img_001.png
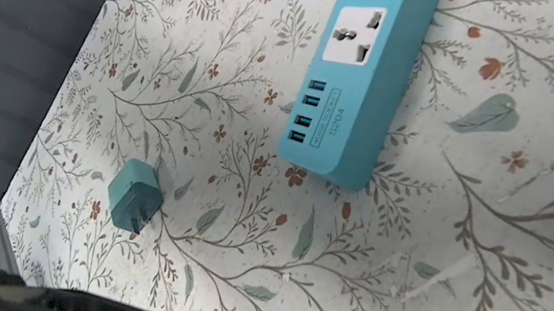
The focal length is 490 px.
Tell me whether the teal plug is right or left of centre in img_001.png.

left

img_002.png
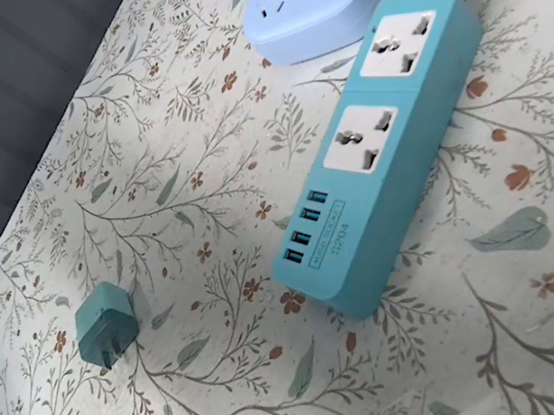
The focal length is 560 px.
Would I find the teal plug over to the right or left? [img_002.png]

left

